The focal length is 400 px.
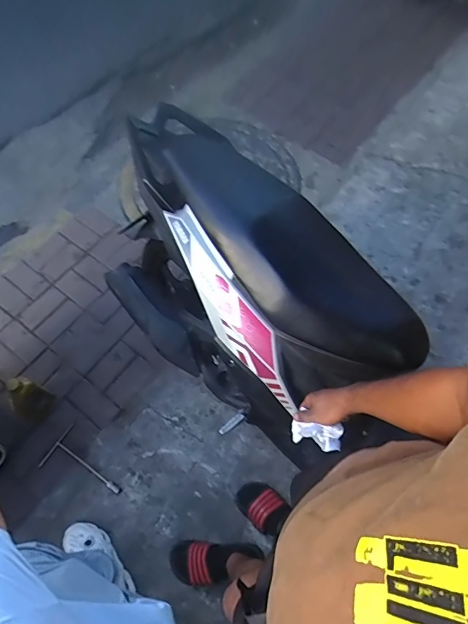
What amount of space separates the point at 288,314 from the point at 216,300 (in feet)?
0.599

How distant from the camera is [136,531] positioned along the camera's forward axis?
127.5cm

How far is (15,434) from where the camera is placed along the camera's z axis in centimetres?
141.4

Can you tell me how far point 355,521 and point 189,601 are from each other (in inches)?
43.89

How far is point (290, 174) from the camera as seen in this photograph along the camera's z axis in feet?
6.368

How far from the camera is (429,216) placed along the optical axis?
191.6 cm

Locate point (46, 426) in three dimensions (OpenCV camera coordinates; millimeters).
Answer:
(-679, 416, 1441)

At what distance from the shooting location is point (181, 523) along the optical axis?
1279 millimetres

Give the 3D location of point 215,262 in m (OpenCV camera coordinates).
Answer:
(-0.044, -0.117, 0.933)

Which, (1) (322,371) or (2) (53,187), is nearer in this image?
(1) (322,371)

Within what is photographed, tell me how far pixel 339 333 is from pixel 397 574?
2.000 ft

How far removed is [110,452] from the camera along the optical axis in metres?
1.412

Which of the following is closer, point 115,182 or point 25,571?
point 25,571

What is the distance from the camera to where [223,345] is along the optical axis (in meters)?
0.977

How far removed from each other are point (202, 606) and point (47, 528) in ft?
1.814

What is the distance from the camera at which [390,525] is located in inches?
10.82

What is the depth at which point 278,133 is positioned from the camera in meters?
2.152

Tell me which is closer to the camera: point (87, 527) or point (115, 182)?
point (87, 527)

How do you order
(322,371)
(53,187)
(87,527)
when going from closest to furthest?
(322,371), (87,527), (53,187)

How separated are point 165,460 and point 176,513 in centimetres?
17.5

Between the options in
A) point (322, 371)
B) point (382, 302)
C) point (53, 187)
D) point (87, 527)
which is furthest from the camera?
point (53, 187)

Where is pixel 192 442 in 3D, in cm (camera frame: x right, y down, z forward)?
(-14.6, 46.1, 140.5)

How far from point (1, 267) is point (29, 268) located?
0.389 feet
